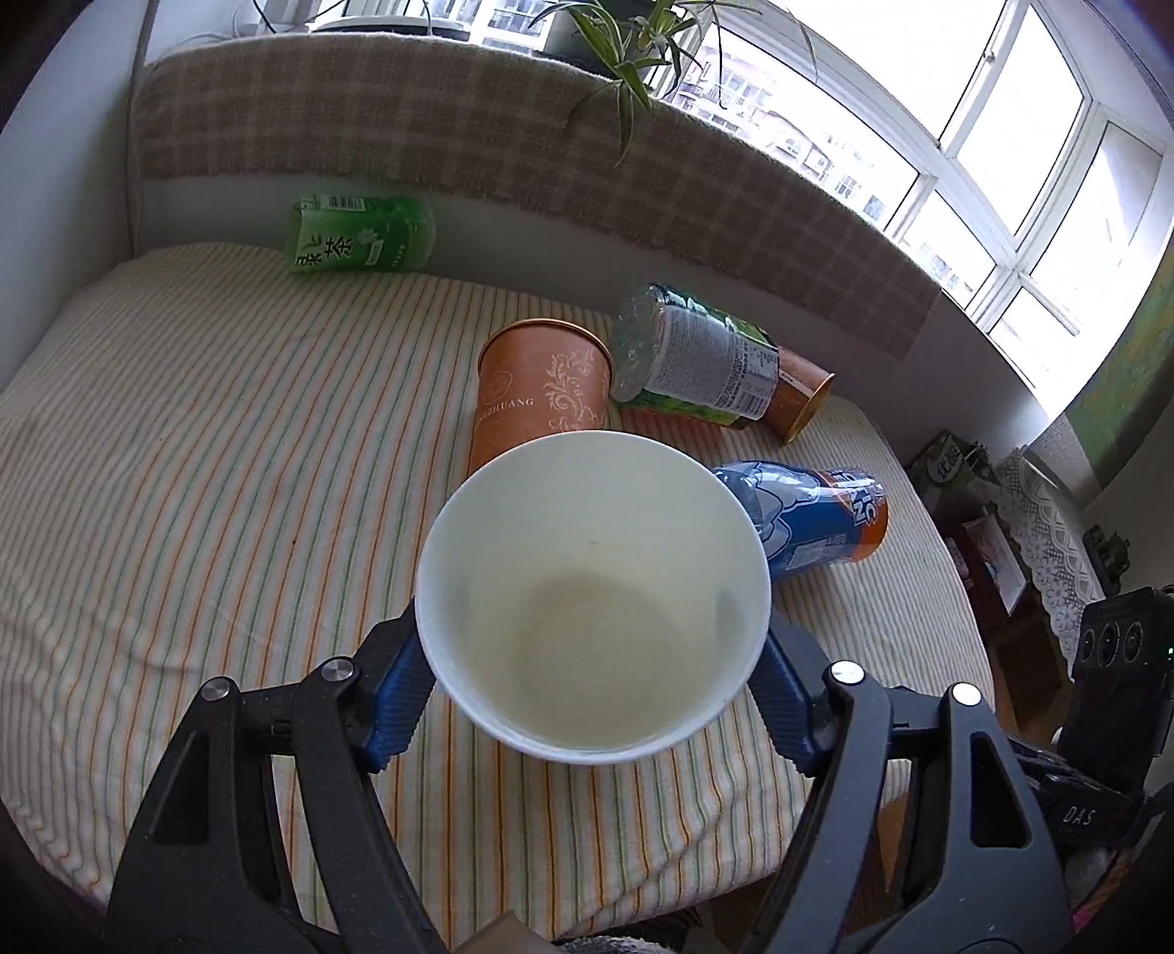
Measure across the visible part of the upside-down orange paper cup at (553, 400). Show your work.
Real size ≈ 6.2 cm
Edge pixels: (477, 393), (609, 406)
Apparent size = √((609 − 477)² + (406 − 393)²) = 133 px
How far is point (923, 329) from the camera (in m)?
0.47
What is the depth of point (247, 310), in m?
0.23
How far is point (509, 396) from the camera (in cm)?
18.8
